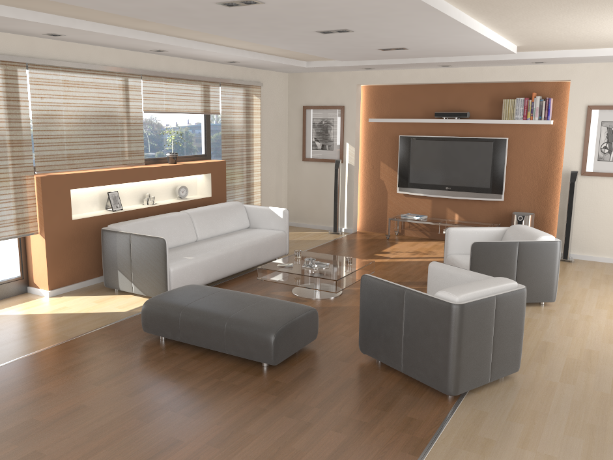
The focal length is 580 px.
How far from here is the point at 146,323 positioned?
4.63m

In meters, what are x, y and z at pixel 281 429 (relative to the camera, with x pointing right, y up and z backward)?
(-0.15, -1.16, -3.36)

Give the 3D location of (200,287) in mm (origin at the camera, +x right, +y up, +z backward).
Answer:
(-905, -494, -4956)

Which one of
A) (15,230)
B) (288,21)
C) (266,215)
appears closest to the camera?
(288,21)

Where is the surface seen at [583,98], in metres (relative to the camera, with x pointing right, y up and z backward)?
(3.51, 1.67, -7.32)

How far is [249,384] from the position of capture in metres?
3.93

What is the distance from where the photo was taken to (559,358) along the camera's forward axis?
4414mm

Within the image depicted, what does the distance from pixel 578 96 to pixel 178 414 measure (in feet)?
20.9

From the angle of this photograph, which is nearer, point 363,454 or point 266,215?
point 363,454

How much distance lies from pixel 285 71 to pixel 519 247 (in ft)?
16.7

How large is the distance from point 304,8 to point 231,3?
0.49 metres

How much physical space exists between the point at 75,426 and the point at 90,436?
0.53 ft

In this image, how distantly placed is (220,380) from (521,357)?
228 cm

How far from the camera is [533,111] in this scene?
7.70 m

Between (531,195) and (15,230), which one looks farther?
(531,195)

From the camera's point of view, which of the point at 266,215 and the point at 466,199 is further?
the point at 466,199

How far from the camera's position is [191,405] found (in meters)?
3.63

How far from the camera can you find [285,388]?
3.88 metres

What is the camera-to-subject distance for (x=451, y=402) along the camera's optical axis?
370 cm

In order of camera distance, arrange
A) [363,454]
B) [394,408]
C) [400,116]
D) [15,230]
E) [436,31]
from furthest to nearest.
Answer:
[400,116], [15,230], [436,31], [394,408], [363,454]

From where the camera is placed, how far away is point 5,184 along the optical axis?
17.5 feet

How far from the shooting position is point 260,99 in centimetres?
875

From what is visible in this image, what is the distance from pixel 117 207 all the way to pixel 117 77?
1.43 metres
